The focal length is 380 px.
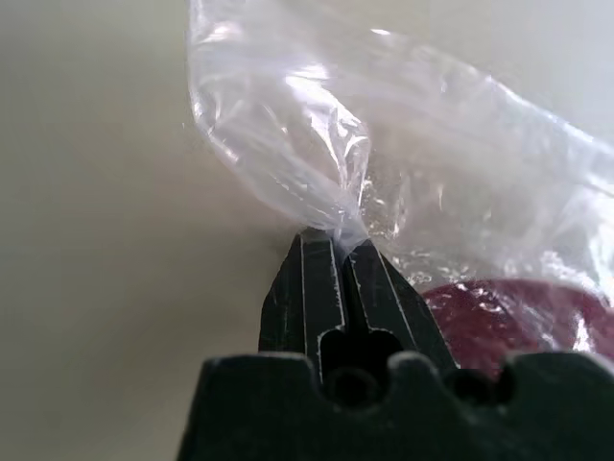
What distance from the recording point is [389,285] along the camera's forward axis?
0.07 m

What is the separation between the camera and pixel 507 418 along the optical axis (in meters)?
0.05

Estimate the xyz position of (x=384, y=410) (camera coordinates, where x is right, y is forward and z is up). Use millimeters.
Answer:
(11, 53, -25)

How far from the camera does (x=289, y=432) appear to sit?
0.163 ft

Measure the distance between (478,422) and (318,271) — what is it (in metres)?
0.04

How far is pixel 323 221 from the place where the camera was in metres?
0.09

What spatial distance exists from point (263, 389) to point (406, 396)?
0.02m

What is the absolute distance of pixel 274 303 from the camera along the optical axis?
0.07 m

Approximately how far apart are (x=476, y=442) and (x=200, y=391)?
38 mm

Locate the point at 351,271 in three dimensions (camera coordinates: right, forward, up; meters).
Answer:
(0.010, 0.076, -0.008)

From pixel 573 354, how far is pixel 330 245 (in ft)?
0.15

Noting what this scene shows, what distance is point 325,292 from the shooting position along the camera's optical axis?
0.07 m

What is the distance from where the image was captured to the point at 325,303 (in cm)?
6.7

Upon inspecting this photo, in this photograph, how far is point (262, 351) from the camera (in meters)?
0.07

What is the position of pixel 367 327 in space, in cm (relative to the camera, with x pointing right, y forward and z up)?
(1.1, 6.5, -1.6)

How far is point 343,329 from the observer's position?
0.208ft

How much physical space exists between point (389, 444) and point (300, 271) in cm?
3.4
